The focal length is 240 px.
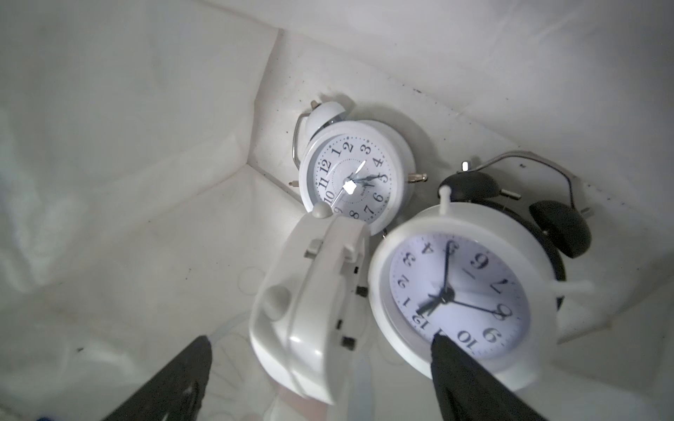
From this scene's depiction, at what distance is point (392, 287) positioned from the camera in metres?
0.142

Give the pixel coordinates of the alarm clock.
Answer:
(306,313)

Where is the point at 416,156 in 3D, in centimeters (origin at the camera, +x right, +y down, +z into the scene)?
(6.9, -4.0, 18.5)

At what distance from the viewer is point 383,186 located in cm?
16.7

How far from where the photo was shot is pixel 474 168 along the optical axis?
0.557 ft

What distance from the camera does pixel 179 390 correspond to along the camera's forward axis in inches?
2.91

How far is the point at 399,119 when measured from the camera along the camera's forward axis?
0.182m

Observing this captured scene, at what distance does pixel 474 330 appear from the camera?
0.411 feet

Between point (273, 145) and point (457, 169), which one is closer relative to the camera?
point (457, 169)

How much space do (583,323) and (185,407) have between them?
0.243 m

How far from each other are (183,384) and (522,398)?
0.206 m

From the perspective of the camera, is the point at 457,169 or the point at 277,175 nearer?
the point at 457,169

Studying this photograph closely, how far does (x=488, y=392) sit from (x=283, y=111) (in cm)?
22.2

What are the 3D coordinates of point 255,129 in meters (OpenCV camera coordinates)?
(-0.074, -0.077, 0.238)

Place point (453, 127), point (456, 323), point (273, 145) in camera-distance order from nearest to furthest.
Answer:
point (456, 323) → point (453, 127) → point (273, 145)

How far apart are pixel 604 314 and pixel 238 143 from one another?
0.308 metres

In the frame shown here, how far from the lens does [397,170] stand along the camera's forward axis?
16.0cm

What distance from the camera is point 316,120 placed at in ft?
0.631
